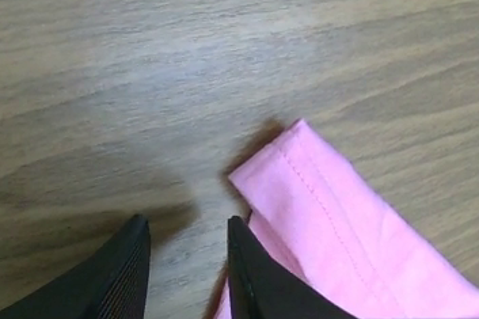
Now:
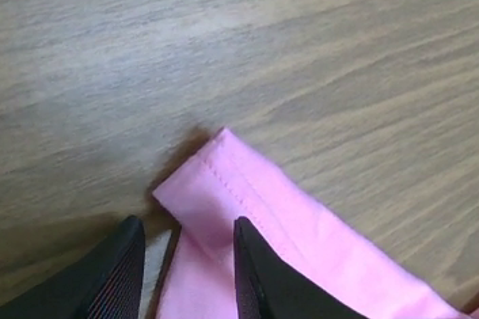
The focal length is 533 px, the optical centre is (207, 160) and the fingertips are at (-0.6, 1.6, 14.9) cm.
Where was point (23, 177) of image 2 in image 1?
[112, 150]
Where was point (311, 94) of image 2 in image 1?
[383, 95]
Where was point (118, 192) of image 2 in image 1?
[196, 173]
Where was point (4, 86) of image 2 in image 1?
[103, 65]
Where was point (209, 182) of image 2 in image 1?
[283, 170]
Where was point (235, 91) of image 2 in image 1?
[311, 87]
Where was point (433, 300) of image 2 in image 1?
out of view
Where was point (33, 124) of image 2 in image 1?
[125, 102]
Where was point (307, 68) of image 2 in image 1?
[381, 70]
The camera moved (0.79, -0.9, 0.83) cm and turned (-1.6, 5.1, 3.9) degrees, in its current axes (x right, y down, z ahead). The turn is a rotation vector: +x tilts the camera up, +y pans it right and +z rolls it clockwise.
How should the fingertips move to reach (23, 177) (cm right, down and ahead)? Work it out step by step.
In image 1: (112, 150)
Lens distortion: small
Without the rotation = (112, 150) rotated by (1.6, -5.1, -3.9) degrees = (61, 143)
Parallax in x = 61 - 23 = 38 px
Pixels from centre = 61 - 207 = -146 px
Depth = (focal length · move right - pixels from centre · move ahead) / parallax = (533 · 0.79 - (-146) · 0.83) / 38 = (421.07 - (-121.18)) / 38 = 542.25 / 38 = 14.3 cm
Right of the camera = (x - centre x) · depth / focal length = (23 - 207) · 14.3 / 533 = -4.9 cm
Down from the camera = (y - centre y) · depth / focal length = (177 - 160) · 14.3 / 533 = 0.5 cm
From the fingertips = (right, down, depth) - fingertips = (-4.9, 0.5, 14.3) - (-0.6, 1.6, 14.9) = (-4.3, -1.1, -0.6) cm
Between the fingers? maybe
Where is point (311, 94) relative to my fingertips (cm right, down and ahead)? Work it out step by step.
In image 1: (383, 95)
Lens distortion: small
Without the rotation = (383, 95) rotated by (1.6, -5.1, -3.9) degrees = (327, 72)
Parallax in y = 72 - 94 = -22 px
Pixels from centre = 72 - 160 = -88 px
Depth = (focal length · move down - pixels from centre · move ahead) / parallax = (533 · (-0.9) - (-88) · 0.83) / (-22) = (-479.7 - (-73.04)) / (-22) = -406.66 / (-22) = 18.5 cm
Right of the camera = (x - centre x) · depth / focal length = (311 - 207) · 18.5 / 533 = 3.6 cm
Down from the camera = (y - centre y) · depth / focal length = (94 - 160) · 18.5 / 533 = -2.3 cm
From the fingertips = (right, down, depth) - fingertips = (3.6, -2.3, 18.5) - (-0.6, 1.6, 14.9) = (4.2, -3.9, 3.6) cm
Between the fingers? no
